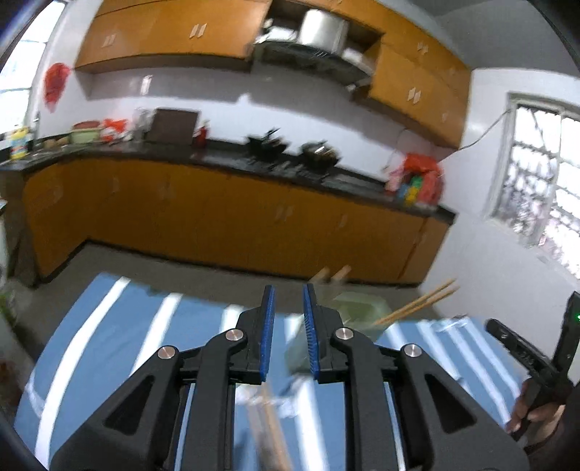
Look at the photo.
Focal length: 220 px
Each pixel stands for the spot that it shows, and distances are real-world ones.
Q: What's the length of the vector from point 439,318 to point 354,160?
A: 5.4 ft
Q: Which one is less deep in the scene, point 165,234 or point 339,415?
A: point 339,415
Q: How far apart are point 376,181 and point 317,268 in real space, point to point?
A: 3.4 ft
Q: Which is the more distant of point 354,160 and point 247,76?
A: point 354,160
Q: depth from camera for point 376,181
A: 6.6 ft
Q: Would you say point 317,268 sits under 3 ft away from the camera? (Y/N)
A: N
